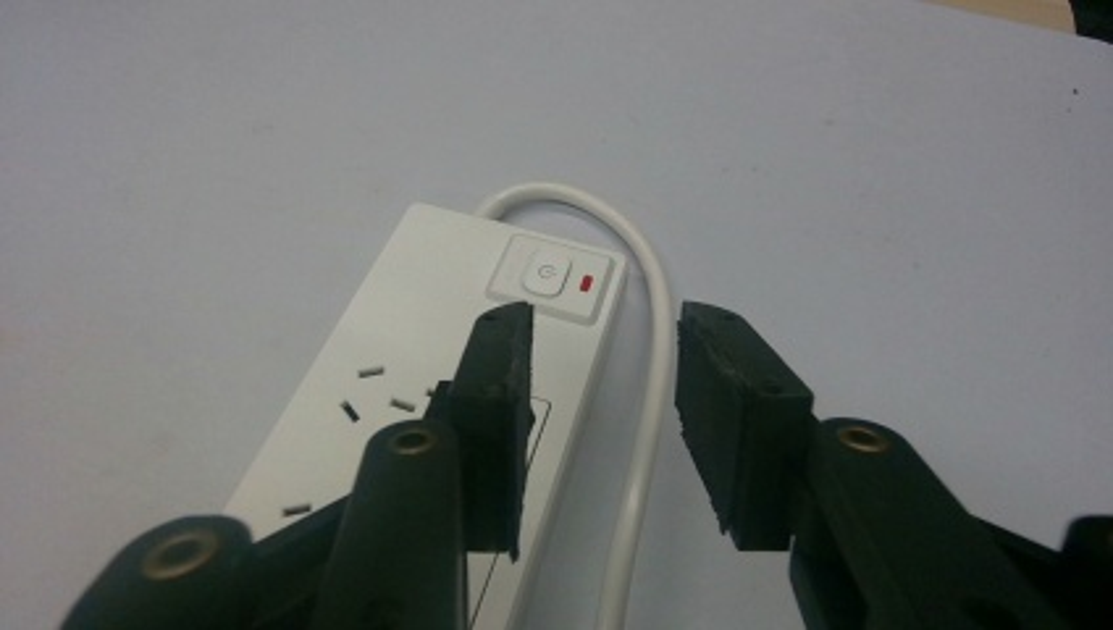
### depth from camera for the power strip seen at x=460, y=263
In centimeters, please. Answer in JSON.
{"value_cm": 20.0}

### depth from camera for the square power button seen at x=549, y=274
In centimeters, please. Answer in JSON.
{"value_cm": 19.4}

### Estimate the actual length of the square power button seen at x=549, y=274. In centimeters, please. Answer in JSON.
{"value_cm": 3.8}

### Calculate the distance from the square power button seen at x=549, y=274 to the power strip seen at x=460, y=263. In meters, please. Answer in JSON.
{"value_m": 0.032}

